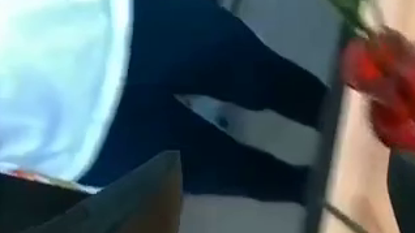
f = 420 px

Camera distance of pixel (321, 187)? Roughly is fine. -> I'd say 34 cm.
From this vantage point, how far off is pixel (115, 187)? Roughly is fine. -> It's 8 cm away.
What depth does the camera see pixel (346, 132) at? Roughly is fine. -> Estimated at 33 cm.
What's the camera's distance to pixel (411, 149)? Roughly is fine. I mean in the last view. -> It's roughly 18 cm from the lens.
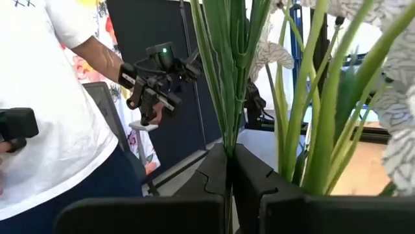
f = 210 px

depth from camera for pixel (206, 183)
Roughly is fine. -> It's 7 cm away.
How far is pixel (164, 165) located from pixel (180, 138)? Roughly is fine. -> I get 35 cm.
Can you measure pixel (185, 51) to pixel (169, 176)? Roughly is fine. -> approx 135 cm
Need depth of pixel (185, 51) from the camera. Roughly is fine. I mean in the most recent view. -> Somewhere near 220 cm.
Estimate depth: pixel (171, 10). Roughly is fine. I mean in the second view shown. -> Somewhere near 203 cm.
